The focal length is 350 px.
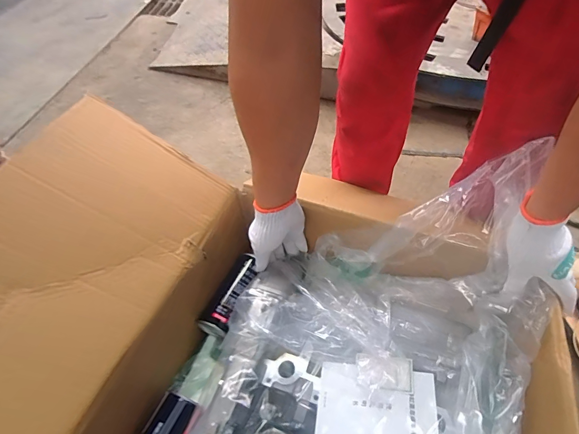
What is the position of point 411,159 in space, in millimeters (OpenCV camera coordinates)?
(413, -193, 1130)

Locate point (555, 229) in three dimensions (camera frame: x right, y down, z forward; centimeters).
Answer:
(34.9, 1.6, 42.0)

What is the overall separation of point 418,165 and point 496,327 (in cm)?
76.9

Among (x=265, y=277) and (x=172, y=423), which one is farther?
(x=265, y=277)

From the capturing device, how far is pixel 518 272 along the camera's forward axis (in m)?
0.47

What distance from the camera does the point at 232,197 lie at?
591 mm

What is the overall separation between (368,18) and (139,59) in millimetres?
1342

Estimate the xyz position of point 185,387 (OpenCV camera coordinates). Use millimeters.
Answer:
(-161, 270, 574)

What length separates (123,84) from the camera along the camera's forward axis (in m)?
1.45

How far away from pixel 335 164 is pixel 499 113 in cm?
35.6

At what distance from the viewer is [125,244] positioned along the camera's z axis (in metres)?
0.56

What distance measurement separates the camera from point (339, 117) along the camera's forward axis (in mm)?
617

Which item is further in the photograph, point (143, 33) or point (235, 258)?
point (143, 33)

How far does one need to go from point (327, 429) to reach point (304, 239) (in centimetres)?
29.7

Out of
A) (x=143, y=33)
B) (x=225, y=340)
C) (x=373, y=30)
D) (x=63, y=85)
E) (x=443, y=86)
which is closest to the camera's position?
(x=373, y=30)

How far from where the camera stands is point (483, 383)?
423mm

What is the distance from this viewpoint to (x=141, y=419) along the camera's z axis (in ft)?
1.76

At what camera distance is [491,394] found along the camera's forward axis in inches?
16.14

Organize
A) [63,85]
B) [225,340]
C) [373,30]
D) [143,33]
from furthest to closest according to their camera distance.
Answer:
1. [143,33]
2. [63,85]
3. [225,340]
4. [373,30]

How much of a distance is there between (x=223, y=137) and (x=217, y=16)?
2.713 feet

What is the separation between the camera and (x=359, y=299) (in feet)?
1.84

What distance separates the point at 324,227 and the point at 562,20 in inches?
17.04
